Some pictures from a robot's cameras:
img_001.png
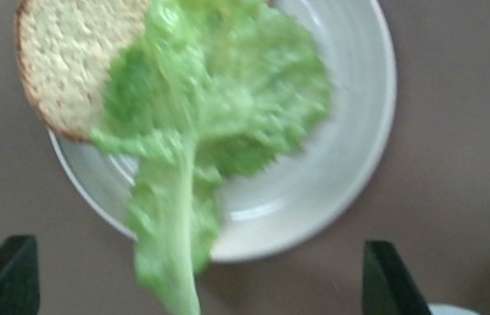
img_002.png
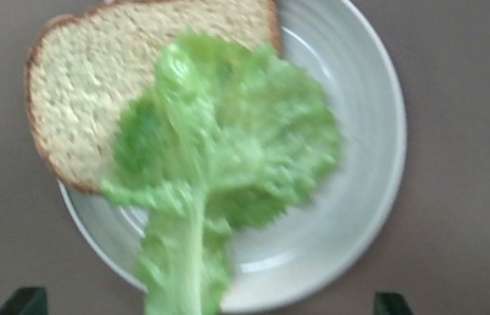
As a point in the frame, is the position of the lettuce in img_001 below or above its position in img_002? above
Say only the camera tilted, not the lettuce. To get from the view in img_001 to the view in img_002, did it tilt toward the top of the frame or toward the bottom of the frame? toward the top of the frame
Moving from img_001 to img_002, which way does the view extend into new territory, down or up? up
